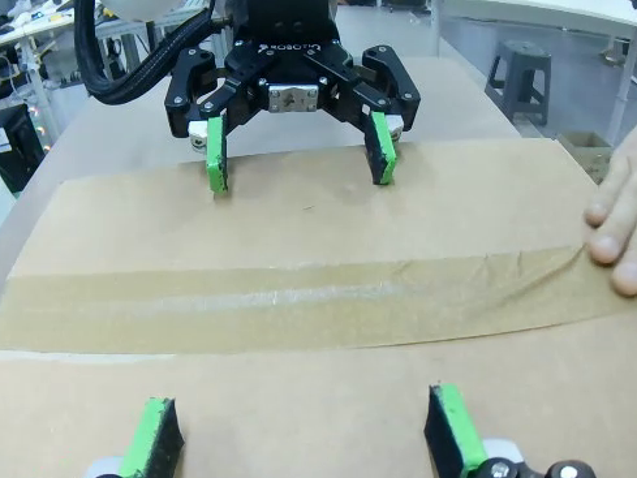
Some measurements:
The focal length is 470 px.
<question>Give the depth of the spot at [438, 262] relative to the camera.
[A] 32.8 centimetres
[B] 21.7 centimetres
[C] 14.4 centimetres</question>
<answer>B</answer>
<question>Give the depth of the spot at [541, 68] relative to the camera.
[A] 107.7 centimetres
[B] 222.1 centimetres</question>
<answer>B</answer>
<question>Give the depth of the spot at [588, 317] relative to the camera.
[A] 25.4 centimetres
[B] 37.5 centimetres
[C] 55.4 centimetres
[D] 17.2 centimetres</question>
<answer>D</answer>
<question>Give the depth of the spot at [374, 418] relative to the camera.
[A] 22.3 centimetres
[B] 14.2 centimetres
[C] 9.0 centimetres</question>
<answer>B</answer>
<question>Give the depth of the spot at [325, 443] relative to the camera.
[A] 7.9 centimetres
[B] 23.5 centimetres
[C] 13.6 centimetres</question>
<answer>C</answer>
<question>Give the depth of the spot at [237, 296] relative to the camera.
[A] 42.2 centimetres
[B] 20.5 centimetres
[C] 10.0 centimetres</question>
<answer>B</answer>
